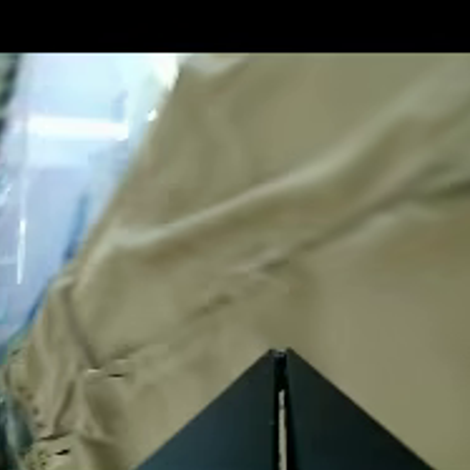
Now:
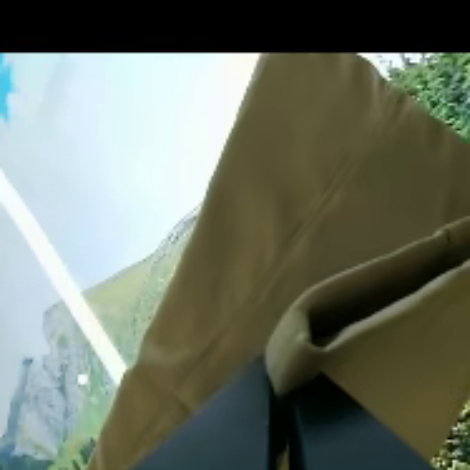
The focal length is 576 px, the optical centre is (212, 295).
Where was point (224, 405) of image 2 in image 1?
on the gripper
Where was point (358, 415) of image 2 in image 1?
on the gripper
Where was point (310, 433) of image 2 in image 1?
on the gripper
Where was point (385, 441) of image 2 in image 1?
on the gripper
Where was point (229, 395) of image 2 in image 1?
on the gripper
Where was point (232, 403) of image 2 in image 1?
on the gripper
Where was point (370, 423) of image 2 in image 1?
on the gripper
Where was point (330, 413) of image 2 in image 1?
on the gripper
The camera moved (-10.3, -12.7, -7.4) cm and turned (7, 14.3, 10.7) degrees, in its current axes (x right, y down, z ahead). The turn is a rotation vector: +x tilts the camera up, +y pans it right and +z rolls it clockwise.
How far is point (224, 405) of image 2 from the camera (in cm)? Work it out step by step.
In image 1: it moves with the camera, so can't triangulate
Estimated depth: about 12.5 cm
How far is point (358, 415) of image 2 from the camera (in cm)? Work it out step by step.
In image 1: it moves with the camera, so can't triangulate
Estimated depth: about 12.0 cm
